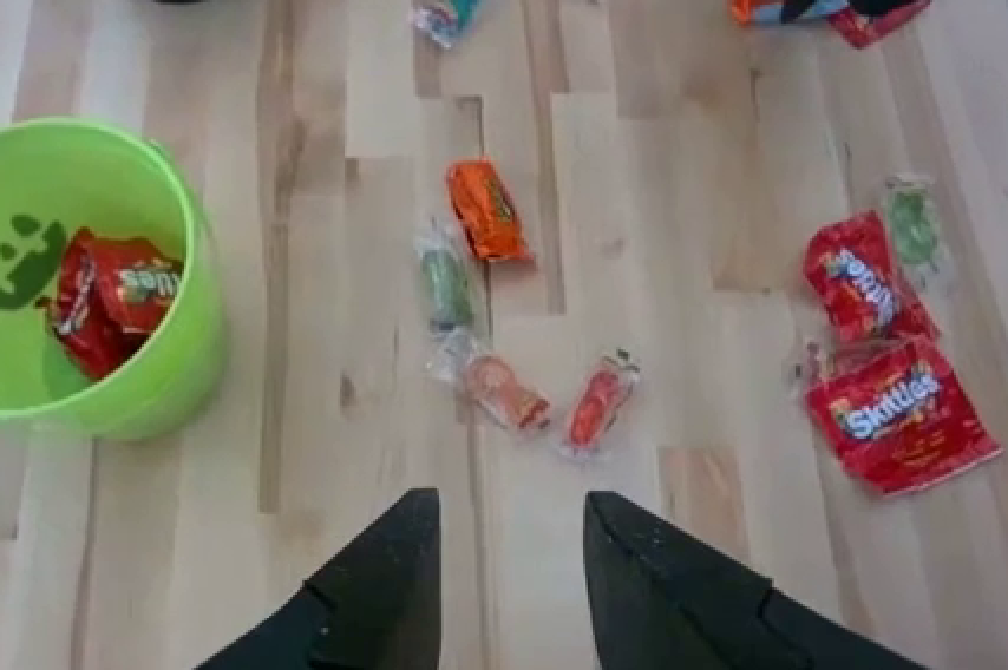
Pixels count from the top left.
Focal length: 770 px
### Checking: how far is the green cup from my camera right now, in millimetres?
Approx. 386 millimeters

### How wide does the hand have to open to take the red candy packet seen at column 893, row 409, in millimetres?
Approx. 81 millimeters

